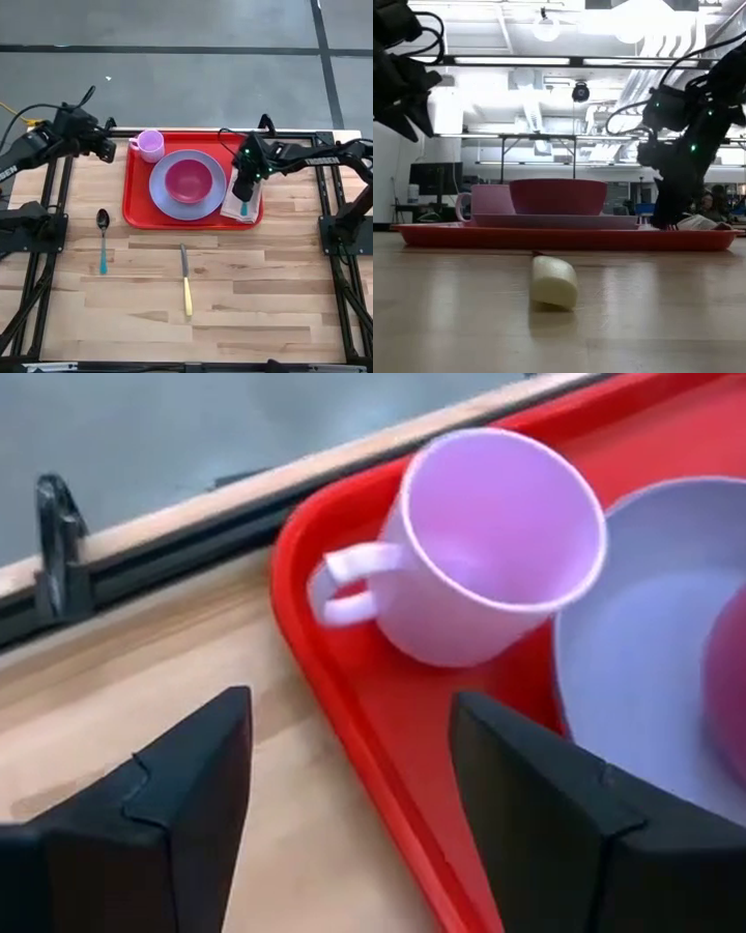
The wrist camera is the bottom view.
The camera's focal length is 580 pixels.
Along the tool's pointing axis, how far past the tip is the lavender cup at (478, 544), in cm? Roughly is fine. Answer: 20cm
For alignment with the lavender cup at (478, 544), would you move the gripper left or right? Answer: right
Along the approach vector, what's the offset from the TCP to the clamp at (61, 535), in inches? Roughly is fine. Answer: 7in
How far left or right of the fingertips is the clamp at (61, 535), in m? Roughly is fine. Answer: left by 0.13m
